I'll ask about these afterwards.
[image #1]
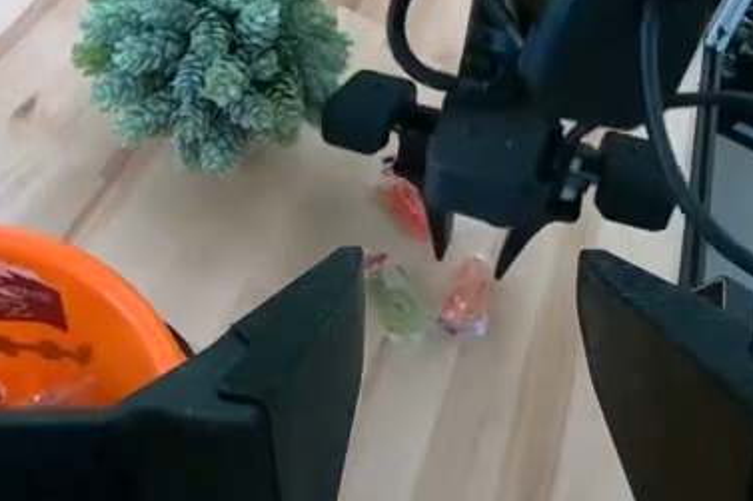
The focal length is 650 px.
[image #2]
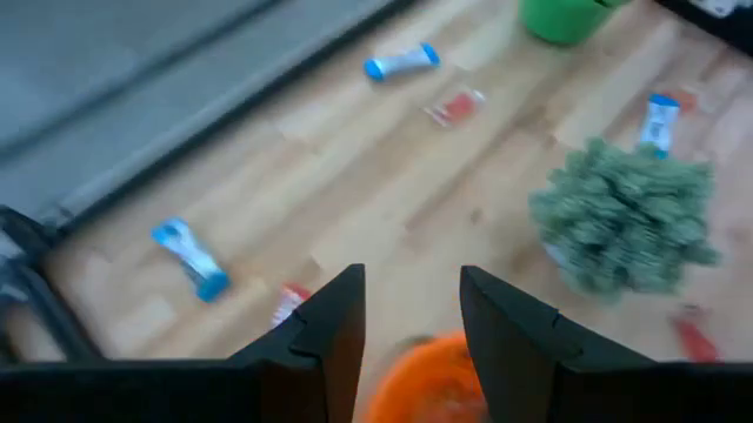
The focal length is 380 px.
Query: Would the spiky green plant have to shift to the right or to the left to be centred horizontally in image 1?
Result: Right.
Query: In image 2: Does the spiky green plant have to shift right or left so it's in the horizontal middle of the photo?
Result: Left.
